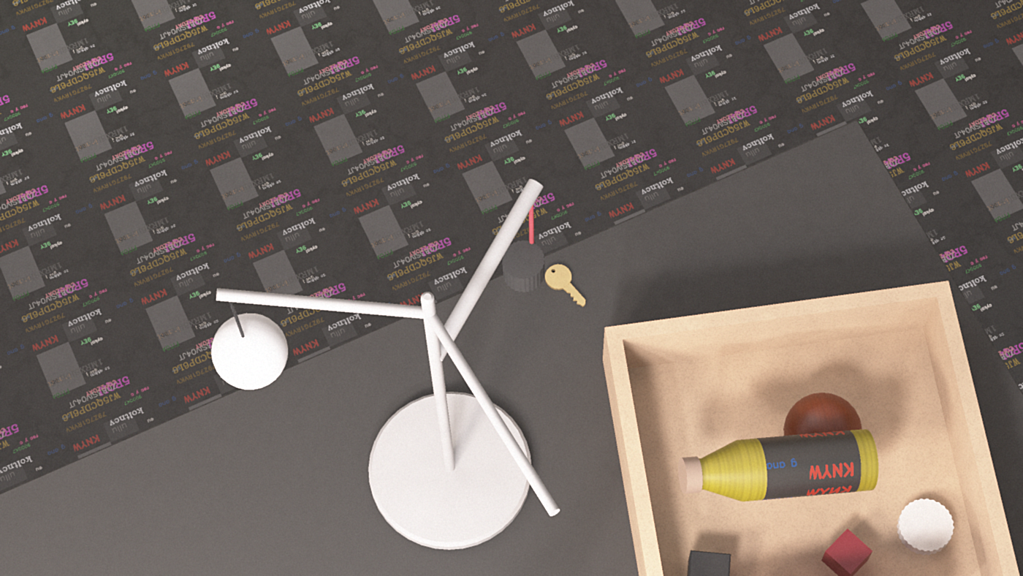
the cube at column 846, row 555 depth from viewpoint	179 centimeters
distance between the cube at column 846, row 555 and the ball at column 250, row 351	55 centimeters
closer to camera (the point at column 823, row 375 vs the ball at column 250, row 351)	the ball at column 250, row 351
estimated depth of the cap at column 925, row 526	182 centimeters
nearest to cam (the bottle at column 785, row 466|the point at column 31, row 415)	the bottle at column 785, row 466
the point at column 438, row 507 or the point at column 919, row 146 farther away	the point at column 919, row 146
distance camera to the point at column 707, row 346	187 centimeters
